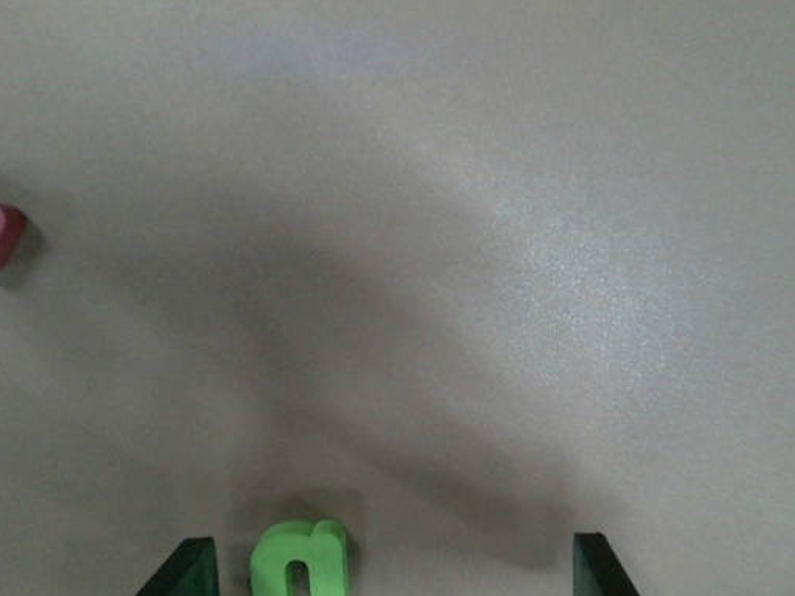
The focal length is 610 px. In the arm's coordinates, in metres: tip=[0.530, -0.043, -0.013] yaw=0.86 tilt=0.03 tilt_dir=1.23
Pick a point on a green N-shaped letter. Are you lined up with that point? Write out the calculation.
Green N-shaped letter: pixel (310, 543)
Spot straight below the gripper: (396, 546)
Gap right in the image ≈ -0.021 m
Gap up in the image ≈ 0.009 m
Image right, in the arm's axes = (cos(yaw), sin(yaw)) = (cos(0.86), sin(0.86)) = (0.652, 0.758)
Image up, in the arm's axes = (-sin(yaw), cos(yaw)) = (-0.758, 0.652)
Move = gap right × image right + gap up × image up = -0.021 × (0.652, 0.758) + 0.009 × (-0.758, 0.652) = (-0.021, -0.010) m
Target = tip + move = (0.530, -0.043) + (-0.021, -0.010) = (0.509, -0.053) m
Distance to move = √((-0.021)² + (-0.010)²) = 0.023 m
Lined up (within 0.02 m)? 0.023 ≥ 0.02, so no
